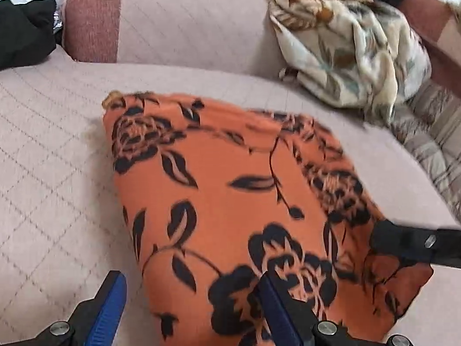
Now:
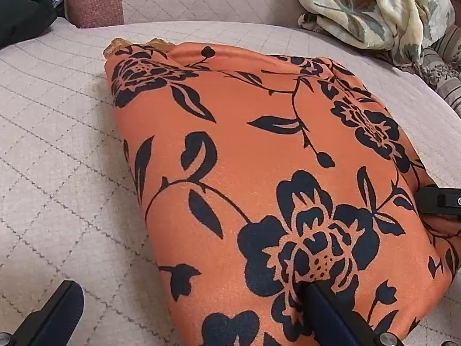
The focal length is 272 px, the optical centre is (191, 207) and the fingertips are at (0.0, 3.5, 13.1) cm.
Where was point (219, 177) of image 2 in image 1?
[197, 240]
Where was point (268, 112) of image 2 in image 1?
[247, 171]
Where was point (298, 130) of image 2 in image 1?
[272, 187]
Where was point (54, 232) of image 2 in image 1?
[59, 276]
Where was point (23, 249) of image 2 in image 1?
[31, 289]
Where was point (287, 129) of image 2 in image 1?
[262, 187]
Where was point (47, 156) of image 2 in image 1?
[49, 202]
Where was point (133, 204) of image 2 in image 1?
[128, 258]
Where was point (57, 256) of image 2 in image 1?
[63, 298]
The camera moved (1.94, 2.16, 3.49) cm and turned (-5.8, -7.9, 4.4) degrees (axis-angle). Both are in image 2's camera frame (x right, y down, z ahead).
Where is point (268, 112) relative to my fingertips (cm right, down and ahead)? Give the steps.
Same point in image 1: (247, 171)
Lens distortion: too large to triangulate
Depth: about 14.4 cm
Right of the camera: about 4.4 cm
Down from the camera: about -5.4 cm
Offset = (right, down, depth) - fingertips = (4.4, -5.4, 14.4) - (0.0, 3.5, 13.1) = (4.4, -8.9, 1.3) cm
Between the fingers? no
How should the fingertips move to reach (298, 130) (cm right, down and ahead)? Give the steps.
Same point in image 1: (272, 187)
Lens distortion: too large to triangulate
Depth: about 14.0 cm
Right of the camera: about 6.0 cm
Down from the camera: about -4.3 cm
Offset = (right, down, depth) - fingertips = (6.0, -4.3, 14.0) - (0.0, 3.5, 13.1) = (6.0, -7.8, 0.9) cm
Between the fingers? no
